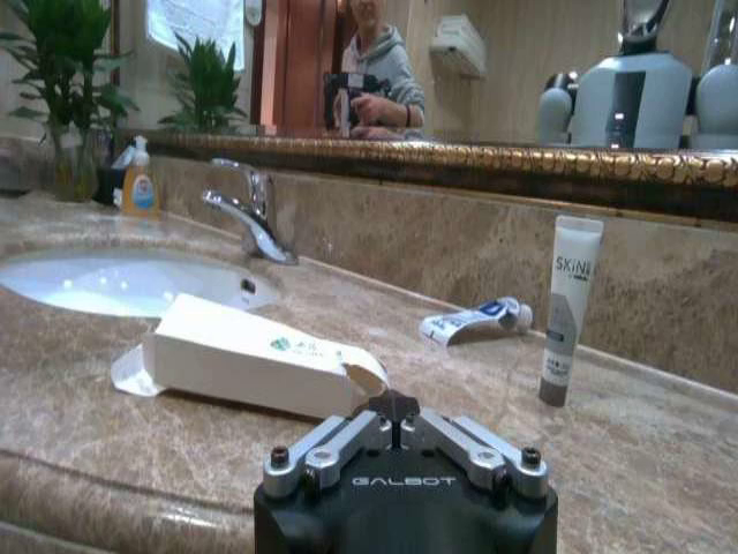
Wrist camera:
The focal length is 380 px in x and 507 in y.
camera range gap the orange-liquid bottle @ (x=138, y=180) over the flat white packet @ (x=255, y=364) = 799 millimeters
closer one (the spot at pixel (x=220, y=184), the white-blue tube @ (x=477, y=321)) = The white-blue tube @ (x=477, y=321)
real distance the orange-liquid bottle @ (x=138, y=180) to the flat white packet @ (x=255, y=364) = 1016 millimeters
